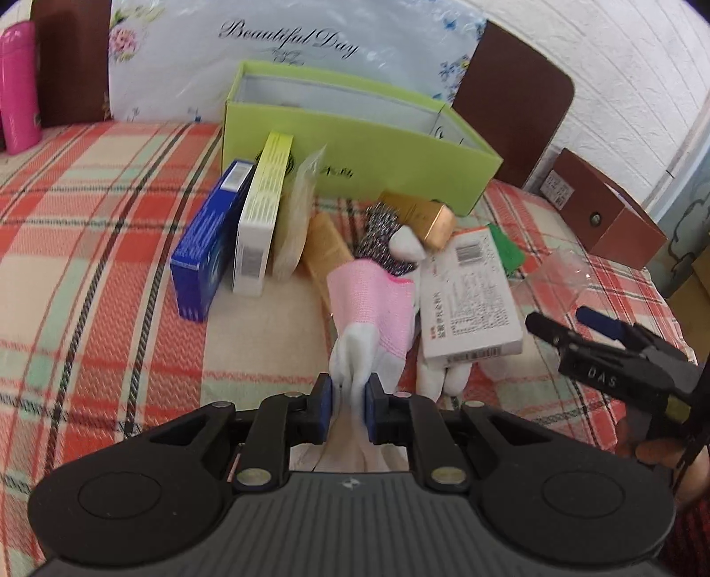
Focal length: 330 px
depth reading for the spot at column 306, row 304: 9 inches
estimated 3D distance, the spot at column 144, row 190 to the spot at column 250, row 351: 8 inches
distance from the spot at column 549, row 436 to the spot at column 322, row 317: 7 inches
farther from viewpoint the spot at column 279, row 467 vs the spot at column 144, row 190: the spot at column 144, row 190
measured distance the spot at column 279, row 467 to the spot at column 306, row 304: 7 inches
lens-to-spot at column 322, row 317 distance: 9 inches
